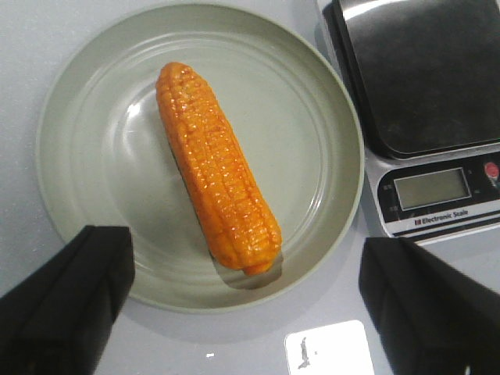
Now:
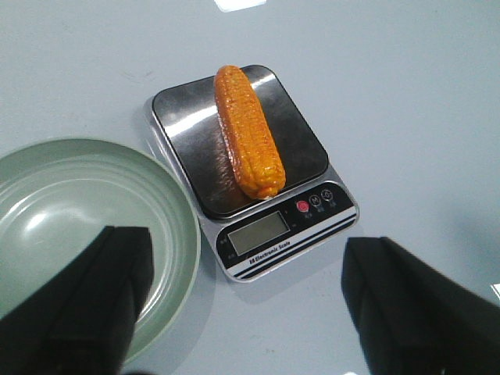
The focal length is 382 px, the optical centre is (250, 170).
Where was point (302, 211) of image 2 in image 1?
[490, 176]
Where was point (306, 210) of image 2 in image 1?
[495, 177]
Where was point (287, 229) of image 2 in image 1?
[468, 194]
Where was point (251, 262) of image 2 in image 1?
[417, 223]
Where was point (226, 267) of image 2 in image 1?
[385, 220]
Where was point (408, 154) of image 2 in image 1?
out of view
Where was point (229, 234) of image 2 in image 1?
[395, 180]
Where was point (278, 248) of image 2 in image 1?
[452, 215]
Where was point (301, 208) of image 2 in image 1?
[489, 172]
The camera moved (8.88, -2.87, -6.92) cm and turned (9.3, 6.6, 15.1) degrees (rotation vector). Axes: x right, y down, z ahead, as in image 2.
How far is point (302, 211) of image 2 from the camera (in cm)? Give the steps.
In image 1: (490, 176)
Lens distortion: small
With the camera's turn undone = (490, 176) rotated by (-9.3, -6.6, -15.1) degrees = (435, 182)
Parallax in x = 435 − 302 = 133 px
Pixels from centre = 435 − 250 = 185 px
Depth = (focal length × move right − pixels from centre × move ahead) / parallax = (382 × 8.88 − 185 × (-6.92)) / 133 = (3392.16 − (-1280.2)) / 133 = 4672.36 / 133 = 35.1 cm
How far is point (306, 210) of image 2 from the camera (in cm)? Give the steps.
In image 1: (495, 177)
Lens distortion: small
With the camera's turn undone = (495, 177) rotated by (-9.3, -6.6, -15.1) degrees = (440, 181)
Parallax in x = 440 − 306 = 134 px
Pixels from centre = 440 − 250 = 190 px
Depth = (focal length × move right − pixels from centre × move ahead) / parallax = (382 × 8.88 − 190 × (-6.92)) / 134 = (3392.16 − (-1314.8)) / 134 = 4706.96 / 134 = 35.1 cm
